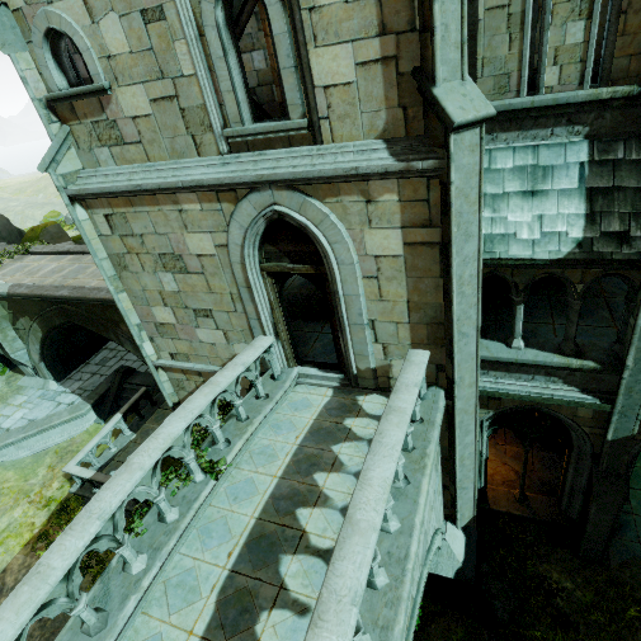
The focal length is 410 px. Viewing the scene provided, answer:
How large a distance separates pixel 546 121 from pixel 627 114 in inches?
47.9

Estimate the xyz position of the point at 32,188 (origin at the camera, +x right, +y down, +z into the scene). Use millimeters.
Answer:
(-54805, -25415, 77712)

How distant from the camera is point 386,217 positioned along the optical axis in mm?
6179

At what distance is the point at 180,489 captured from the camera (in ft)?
21.5

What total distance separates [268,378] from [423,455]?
12.5 feet

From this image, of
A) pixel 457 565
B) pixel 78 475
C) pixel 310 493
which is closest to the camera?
pixel 310 493

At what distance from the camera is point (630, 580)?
1005 cm

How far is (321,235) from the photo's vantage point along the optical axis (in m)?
6.71

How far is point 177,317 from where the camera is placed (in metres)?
9.46

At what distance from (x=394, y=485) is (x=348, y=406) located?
2.43 m

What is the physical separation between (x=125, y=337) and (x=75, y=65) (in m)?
9.55

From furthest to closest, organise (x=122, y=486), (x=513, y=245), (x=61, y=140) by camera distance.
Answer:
(x=61, y=140) > (x=513, y=245) > (x=122, y=486)

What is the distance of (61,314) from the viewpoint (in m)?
15.5

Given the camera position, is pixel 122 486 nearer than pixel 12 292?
Yes

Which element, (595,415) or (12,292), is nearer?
(595,415)

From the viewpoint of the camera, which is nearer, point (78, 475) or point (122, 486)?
point (122, 486)

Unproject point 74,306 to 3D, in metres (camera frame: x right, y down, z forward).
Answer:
(-8.99, -0.57, 15.20)

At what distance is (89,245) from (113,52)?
155 inches

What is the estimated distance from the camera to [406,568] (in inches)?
197

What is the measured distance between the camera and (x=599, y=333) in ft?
31.9

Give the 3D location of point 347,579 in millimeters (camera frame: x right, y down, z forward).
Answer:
(252, 2345, 3883)

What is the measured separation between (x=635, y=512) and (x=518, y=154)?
10572 mm

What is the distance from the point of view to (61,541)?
4775mm
